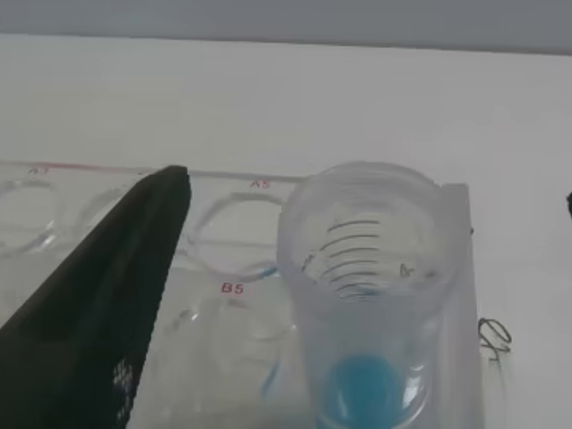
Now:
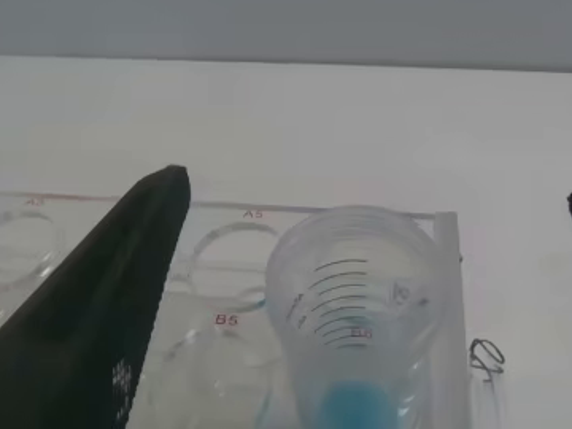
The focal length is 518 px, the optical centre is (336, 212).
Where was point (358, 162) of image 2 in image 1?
[364, 141]
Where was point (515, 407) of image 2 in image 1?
[523, 383]
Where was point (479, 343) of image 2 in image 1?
[485, 323]
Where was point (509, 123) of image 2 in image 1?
[516, 105]
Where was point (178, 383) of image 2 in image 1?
[184, 356]
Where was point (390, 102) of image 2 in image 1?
[396, 82]
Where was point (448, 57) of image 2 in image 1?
[456, 39]
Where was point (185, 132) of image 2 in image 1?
[189, 109]
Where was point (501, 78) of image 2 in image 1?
[508, 61]
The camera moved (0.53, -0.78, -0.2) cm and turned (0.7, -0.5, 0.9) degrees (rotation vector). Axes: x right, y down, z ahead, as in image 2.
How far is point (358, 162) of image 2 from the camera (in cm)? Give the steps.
In image 1: (364, 141)
Lens distortion: small
Corrected for the turn = (364, 141) rotated by (-0.7, 0.5, -0.9) degrees = (367, 147)
Shift in y = 147 − 162 = -15 px
Pixels from centre = 147 − 212 = -65 px
Depth = (focal length × move down − pixels from centre × move ahead) ÷ shift = (518 × (-0.78) − (-65) × (-0.2)) ÷ (-15) = (-404.04 − 13) ÷ (-15) = -417.04 ÷ (-15) = 27.8 cm
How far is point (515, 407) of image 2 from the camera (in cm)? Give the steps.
In image 1: (523, 383)
Lens distortion: small
Corrected for the turn = (523, 383) rotated by (-0.7, 0.5, -0.9) degrees = (532, 388)
Shift in y = 388 − 407 = -19 px
Pixels from centre = 388 − 212 = 176 px
Depth = (focal length × move down − pixels from centre × move ahead) ÷ shift = (518 × (-0.78) − 176 × (-0.2)) ÷ (-19) = (-404.04 − (-35.2)) ÷ (-19) = -368.84 ÷ (-19) = 19.4 cm
